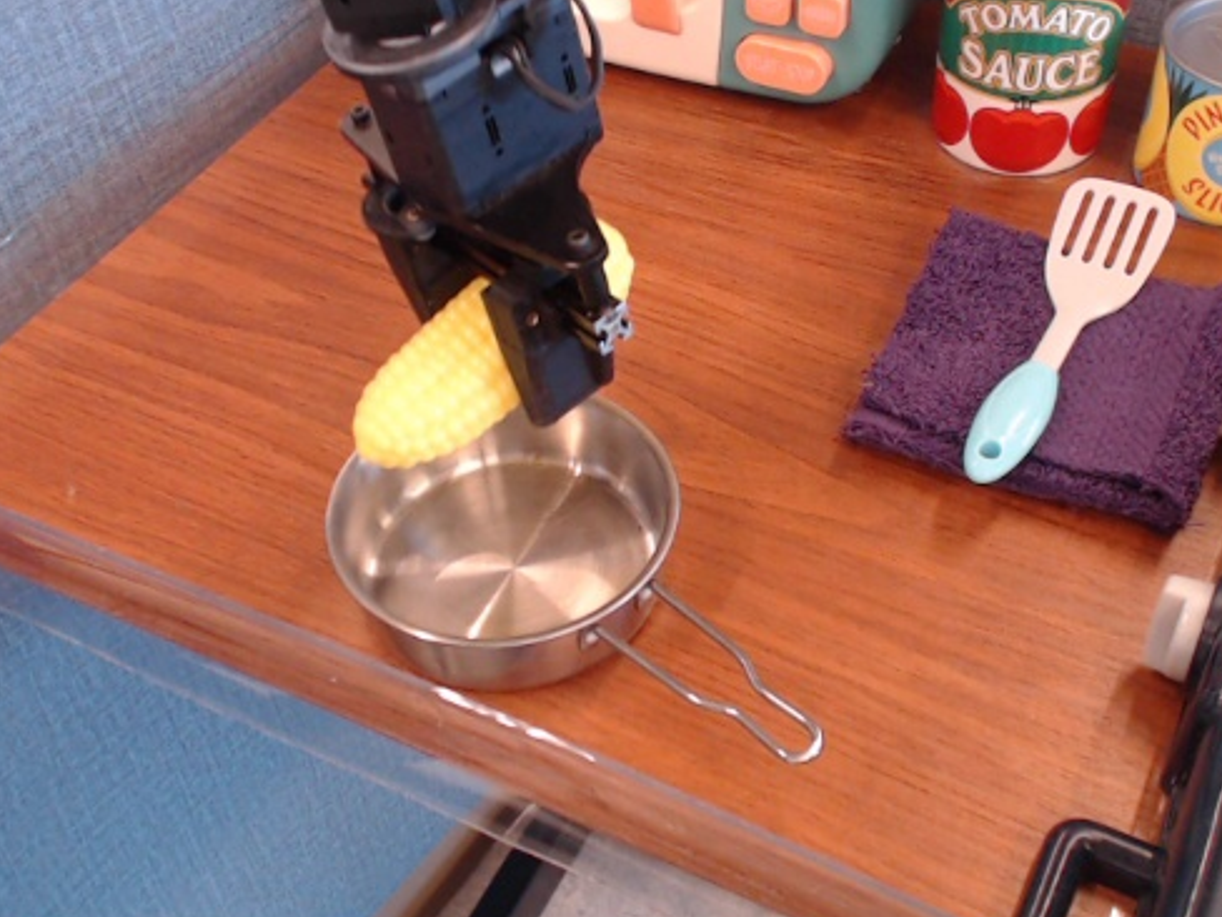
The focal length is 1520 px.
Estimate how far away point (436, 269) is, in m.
0.408
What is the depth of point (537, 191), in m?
0.363
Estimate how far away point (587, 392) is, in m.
0.404
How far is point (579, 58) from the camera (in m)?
0.365
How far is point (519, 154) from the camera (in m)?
0.365
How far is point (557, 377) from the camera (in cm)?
39.4
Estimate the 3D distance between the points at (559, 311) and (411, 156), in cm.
5.1
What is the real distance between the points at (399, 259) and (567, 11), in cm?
8.6
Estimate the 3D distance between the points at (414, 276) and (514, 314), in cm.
5.2
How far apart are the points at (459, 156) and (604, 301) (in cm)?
4.7
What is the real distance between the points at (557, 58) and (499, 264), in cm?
5.3
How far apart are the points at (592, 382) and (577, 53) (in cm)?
8.7
